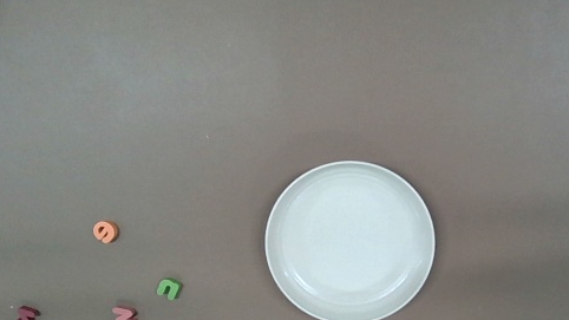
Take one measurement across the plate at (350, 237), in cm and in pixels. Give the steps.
Actual size: about 19.8 cm
Edges: (266, 243), (433, 243)
Size in pixels = 433 - 266 = 167 px
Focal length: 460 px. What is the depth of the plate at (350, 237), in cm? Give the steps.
Distance from the camera = focal length * actual size / size in pixels = 460 * 19.8 / 167 = 54.5 cm
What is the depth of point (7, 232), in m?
0.560
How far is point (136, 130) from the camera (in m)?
0.533
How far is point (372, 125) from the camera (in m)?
0.530
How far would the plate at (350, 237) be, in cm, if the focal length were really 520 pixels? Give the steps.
Distance from the camera = focal length * actual size / size in pixels = 520 * 19.8 / 167 = 61.7 cm
